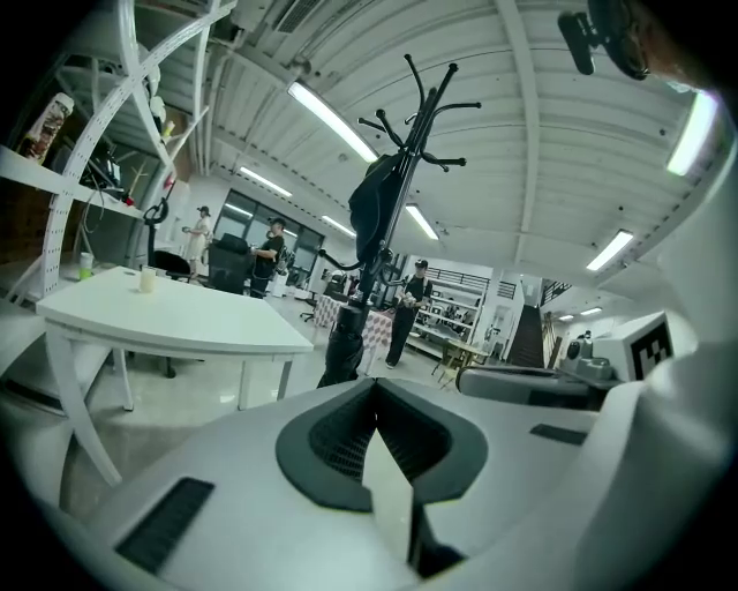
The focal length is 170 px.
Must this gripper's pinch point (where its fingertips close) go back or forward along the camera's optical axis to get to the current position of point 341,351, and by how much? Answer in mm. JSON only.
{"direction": "forward", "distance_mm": 242}

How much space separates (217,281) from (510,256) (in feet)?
16.913

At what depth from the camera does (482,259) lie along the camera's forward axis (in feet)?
12.899

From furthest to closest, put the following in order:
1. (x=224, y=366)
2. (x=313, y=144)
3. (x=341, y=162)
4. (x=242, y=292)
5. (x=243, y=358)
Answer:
1. (x=341, y=162)
2. (x=313, y=144)
3. (x=242, y=292)
4. (x=224, y=366)
5. (x=243, y=358)

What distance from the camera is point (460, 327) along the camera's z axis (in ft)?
12.869

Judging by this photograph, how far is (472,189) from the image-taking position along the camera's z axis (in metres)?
2.059

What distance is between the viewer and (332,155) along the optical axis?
2306 millimetres

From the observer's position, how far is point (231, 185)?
10.705ft

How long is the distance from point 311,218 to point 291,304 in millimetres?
2545

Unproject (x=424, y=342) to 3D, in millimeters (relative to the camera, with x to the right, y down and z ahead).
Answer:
(1277, 1160, 3993)

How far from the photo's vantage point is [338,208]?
4133 millimetres

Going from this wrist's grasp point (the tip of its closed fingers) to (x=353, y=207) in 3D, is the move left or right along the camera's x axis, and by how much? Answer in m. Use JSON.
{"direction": "left", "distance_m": 0.048}

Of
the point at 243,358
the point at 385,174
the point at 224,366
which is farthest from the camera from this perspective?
the point at 224,366

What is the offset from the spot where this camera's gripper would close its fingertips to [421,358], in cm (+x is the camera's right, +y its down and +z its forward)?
(105.8, 132.8, 341.3)

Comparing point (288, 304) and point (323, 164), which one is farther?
point (288, 304)

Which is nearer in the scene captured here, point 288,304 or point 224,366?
point 224,366

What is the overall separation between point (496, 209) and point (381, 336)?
256.2cm

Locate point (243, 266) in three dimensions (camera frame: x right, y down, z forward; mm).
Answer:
(-1445, -315, 1712)

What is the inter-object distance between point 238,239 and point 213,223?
3.159 meters

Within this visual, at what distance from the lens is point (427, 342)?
402.1 cm

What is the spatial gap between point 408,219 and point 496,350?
428.1cm

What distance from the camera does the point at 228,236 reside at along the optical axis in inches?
60.34

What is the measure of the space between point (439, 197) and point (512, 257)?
236.5 cm

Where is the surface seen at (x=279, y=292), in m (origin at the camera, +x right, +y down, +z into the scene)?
(-2.689, -0.034, 4.771)

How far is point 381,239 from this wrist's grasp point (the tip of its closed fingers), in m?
0.293

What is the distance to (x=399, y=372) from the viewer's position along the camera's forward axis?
99.86 inches

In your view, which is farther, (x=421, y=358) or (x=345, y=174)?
(x=421, y=358)
